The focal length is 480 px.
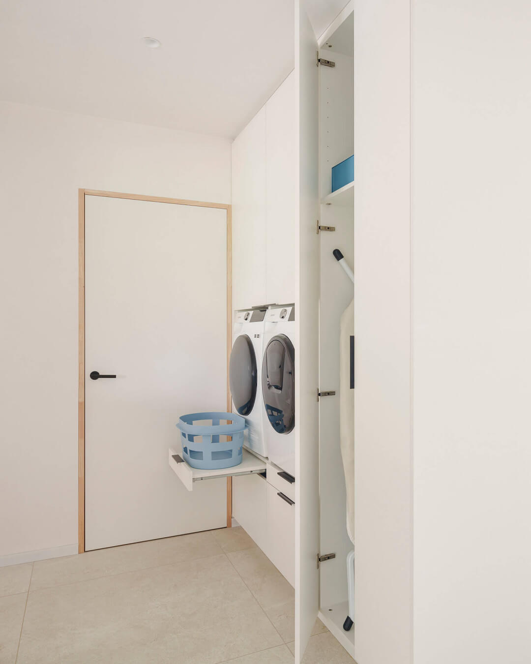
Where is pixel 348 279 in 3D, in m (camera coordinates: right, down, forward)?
(0.34, -0.22, 1.97)

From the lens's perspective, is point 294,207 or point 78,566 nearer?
point 294,207

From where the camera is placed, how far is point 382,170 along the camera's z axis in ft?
4.60

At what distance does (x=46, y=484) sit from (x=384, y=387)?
2.21 meters

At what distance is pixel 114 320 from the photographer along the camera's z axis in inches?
114

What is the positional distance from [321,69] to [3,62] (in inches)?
61.0

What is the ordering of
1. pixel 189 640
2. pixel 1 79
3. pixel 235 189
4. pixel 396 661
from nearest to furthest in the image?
pixel 396 661
pixel 189 640
pixel 1 79
pixel 235 189

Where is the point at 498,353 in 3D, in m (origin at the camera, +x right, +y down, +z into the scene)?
(0.68, 0.06, 1.39)

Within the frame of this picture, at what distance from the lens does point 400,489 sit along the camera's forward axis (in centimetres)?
133

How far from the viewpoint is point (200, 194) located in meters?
3.12

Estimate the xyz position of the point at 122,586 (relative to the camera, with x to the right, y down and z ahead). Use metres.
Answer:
(-0.73, 1.29, 2.43)

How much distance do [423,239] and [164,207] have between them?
2118 mm

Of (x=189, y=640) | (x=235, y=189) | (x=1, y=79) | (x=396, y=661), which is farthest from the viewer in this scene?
(x=235, y=189)

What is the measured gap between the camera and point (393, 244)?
4.45ft

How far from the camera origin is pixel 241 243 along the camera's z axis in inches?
118

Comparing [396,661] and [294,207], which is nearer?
[396,661]

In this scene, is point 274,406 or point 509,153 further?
point 274,406

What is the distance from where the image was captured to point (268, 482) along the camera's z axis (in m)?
2.53

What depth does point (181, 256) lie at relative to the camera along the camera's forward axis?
10.1 feet

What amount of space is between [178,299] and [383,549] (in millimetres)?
2067

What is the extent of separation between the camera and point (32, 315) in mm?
2727

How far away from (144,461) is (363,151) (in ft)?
7.39

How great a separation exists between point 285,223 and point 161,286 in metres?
1.03
